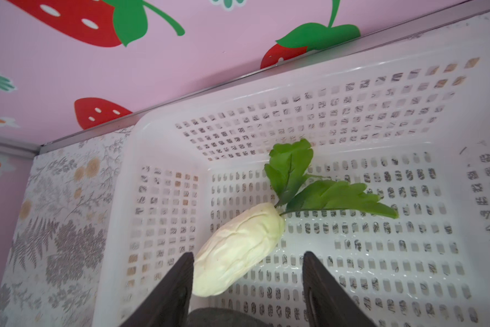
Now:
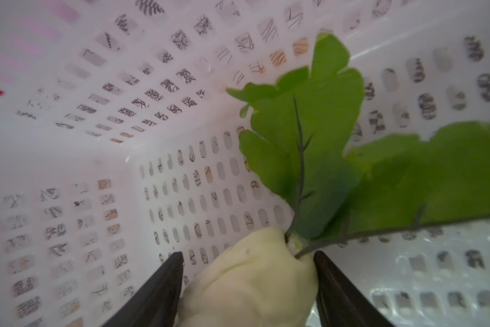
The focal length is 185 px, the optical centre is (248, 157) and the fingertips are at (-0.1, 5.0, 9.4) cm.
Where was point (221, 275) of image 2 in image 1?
[249, 219]
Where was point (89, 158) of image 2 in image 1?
[193, 163]
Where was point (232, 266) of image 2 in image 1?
[254, 216]
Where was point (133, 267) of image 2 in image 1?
[197, 226]
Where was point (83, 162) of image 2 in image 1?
[192, 164]
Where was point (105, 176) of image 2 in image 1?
[197, 175]
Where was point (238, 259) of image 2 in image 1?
[257, 213]
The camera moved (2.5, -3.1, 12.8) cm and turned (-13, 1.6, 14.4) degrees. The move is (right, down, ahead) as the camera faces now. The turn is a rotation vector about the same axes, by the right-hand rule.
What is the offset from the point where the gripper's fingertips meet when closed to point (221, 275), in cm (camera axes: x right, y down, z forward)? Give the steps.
In image 1: (249, 219)
Lens distortion: small
Without the rotation = (249, 219) rotated by (13, -1.6, -14.4) degrees = (253, 174)
Parallax in y = 174 - 275 = -101 px
Pixels from centre = 174 - 157 = 17 px
Depth = (focal length * move down - pixels from centre * move ahead) / parallax = (185 * (-3.1) - 17 * 12.8) / (-101) = (-573.5 - 217.6) / (-101) = -791.1 / (-101) = 7.8 cm
Right of the camera ≈ -1.1 cm
Down from the camera ≈ 4.7 cm
From the fingertips = (right, down, depth) - fingertips = (-1.1, 4.7, 7.8) - (-0.1, 5.0, 9.4) = (-1.0, -0.3, -1.6) cm
Between the fingers? maybe
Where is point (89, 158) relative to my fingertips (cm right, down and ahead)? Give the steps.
In image 1: (193, 163)
Lens distortion: small
Without the rotation = (193, 163) rotated by (13, -1.6, -14.4) degrees = (185, 135)
Parallax in x = 185 - 89 = 96 px
Pixels from centre = 185 - 248 = -63 px
Depth = (focal length * move right - pixels from centre * move ahead) / parallax = (185 * 2.5 - (-63) * 12.8) / 96 = (462.5 - (-806.4)) / 96 = 1268.9 / 96 = 13.2 cm
Right of the camera = (x - centre x) * depth / focal length = (89 - 248) * 13.2 / 185 = -11.3 cm
Down from the camera = (y - centre y) * depth / focal length = (158 - 157) * 13.2 / 185 = 0.1 cm
From the fingertips = (right, down, depth) - fingertips = (-11.3, 0.1, 13.2) - (-0.1, 5.0, 9.4) = (-11.2, -4.9, 3.8) cm
Between the fingers? no
